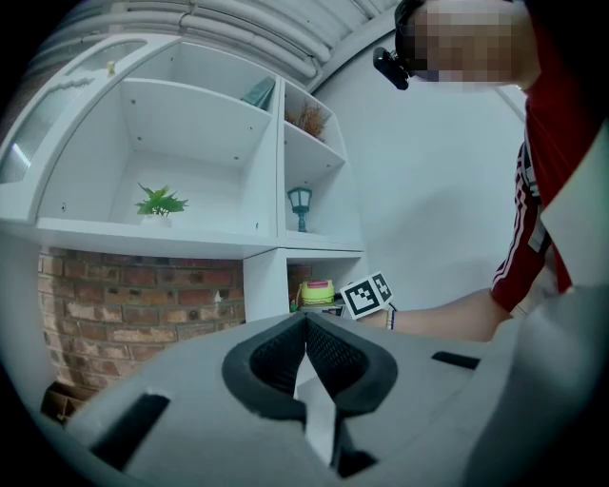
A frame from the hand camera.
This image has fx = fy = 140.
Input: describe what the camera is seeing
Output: A fisheye view past a gripper's black jaws shows a white shelving unit with a few decorations against a brick wall, with a person in a red striped-sleeve top on the right.
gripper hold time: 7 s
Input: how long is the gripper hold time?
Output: 7 s
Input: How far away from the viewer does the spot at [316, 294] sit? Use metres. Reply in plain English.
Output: That's 0.320m.
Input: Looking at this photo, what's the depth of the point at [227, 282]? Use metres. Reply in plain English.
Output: 0.443m.
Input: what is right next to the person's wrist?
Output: A white block with black-and-white square markers is next to the wrist.
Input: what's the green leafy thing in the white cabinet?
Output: a small potted plant
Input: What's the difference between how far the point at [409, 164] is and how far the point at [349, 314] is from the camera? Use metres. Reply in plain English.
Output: Estimated 0.217m.
